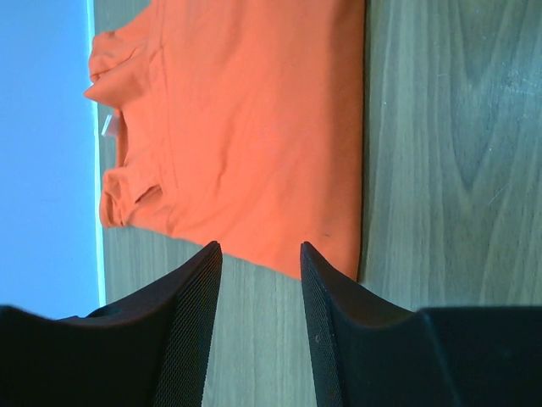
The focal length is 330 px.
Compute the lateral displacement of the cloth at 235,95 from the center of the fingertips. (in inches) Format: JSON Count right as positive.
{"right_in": -0.8}
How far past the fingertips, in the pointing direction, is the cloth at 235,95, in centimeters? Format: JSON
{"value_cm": 12.9}
